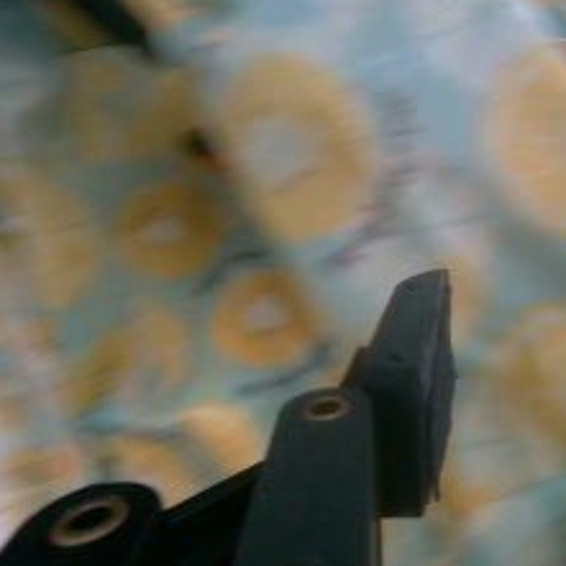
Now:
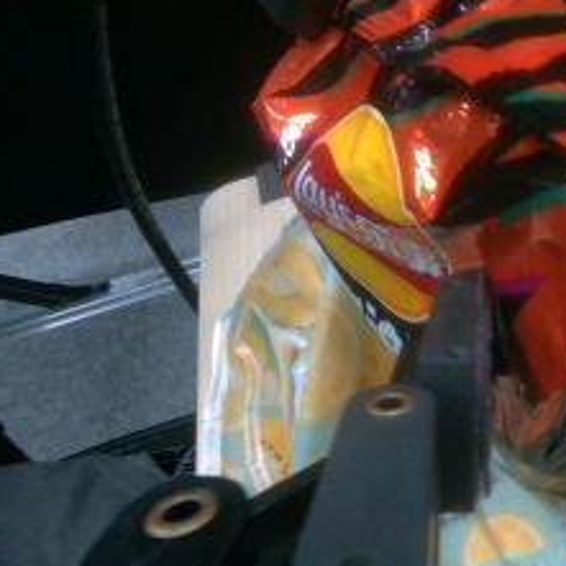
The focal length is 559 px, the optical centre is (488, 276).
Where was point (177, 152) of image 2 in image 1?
out of view
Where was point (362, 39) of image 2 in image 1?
out of view
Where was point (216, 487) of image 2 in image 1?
on the gripper
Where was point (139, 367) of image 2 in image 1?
out of view
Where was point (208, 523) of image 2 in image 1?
on the gripper
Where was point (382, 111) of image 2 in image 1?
out of view
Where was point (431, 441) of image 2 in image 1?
on the gripper
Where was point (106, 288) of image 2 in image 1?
out of view
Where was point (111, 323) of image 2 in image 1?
out of view
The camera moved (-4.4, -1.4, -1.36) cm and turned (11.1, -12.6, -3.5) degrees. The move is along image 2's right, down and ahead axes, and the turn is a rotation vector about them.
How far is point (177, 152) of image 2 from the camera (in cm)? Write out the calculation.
Match in image 1: out of view, so can't triangulate
Estimated depth ≈ 116.2 cm
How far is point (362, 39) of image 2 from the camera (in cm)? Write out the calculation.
Match in image 1: out of view, so can't triangulate
Estimated depth ≈ 12.7 cm
